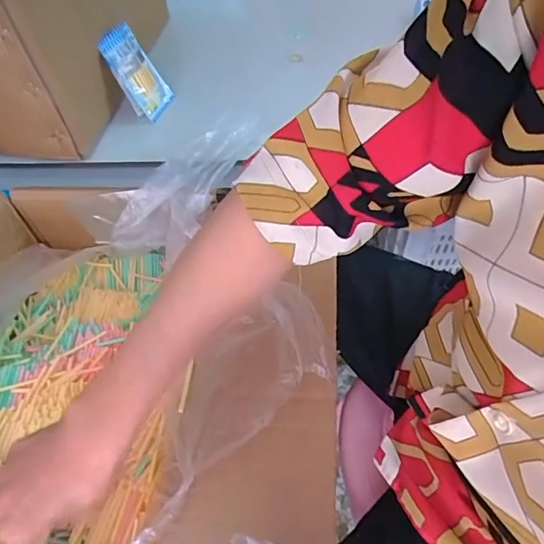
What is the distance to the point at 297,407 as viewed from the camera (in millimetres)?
360

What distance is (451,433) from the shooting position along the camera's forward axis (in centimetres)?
27.5

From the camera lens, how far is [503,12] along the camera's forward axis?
200mm

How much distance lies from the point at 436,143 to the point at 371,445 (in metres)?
0.461

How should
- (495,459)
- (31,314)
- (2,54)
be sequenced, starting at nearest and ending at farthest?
1. (495,459)
2. (2,54)
3. (31,314)

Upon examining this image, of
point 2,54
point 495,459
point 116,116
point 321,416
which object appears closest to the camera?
point 495,459

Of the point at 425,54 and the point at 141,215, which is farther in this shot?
the point at 141,215

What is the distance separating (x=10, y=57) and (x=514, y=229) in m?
0.503

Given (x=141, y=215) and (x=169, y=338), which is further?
(x=141, y=215)

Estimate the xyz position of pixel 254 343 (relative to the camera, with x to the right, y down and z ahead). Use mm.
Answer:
(-15, 61, 391)

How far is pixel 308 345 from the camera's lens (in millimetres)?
377

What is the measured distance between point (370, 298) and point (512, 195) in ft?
1.082

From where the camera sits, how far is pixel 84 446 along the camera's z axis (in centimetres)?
29.1

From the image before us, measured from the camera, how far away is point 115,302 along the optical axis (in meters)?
0.561

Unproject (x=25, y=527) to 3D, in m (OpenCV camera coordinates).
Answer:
(-0.159, 0.165, 0.291)

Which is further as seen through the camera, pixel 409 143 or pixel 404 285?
pixel 404 285

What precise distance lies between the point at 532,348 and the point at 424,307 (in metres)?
0.352

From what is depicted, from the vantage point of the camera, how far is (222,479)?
337 millimetres

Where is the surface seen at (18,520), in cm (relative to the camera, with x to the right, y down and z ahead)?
(-16.4, 16.0, 29.1)

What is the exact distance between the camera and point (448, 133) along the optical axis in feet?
0.753

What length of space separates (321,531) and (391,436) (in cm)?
14.1

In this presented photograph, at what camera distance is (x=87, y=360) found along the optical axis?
0.464m

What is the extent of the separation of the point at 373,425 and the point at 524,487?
14.71 inches
